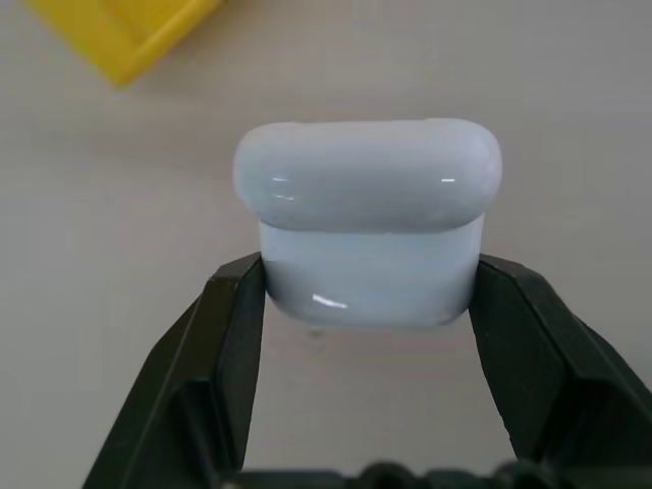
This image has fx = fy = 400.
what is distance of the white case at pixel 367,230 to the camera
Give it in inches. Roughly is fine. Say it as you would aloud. Three inches.
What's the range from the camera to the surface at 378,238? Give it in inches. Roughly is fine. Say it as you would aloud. Three inches.
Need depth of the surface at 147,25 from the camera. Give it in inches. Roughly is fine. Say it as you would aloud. Five inches.
